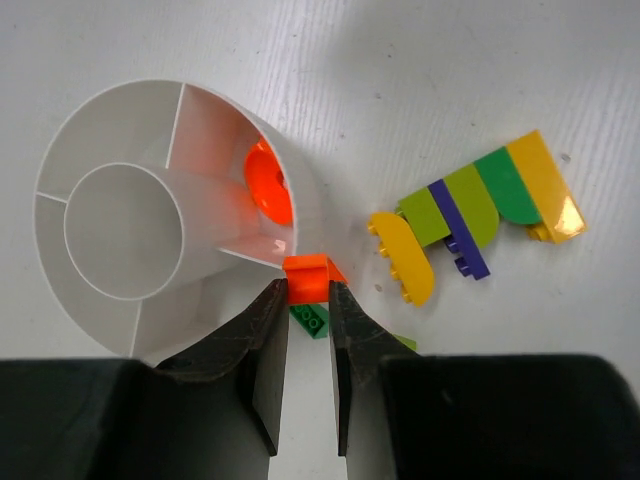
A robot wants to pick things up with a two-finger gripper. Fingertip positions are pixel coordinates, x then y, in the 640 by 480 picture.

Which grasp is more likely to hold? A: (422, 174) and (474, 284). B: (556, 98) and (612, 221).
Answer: A

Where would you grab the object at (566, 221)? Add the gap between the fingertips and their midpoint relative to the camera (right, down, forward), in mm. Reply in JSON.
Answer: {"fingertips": [[434, 162], [494, 281]], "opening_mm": 86, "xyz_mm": [91, -15, 250]}

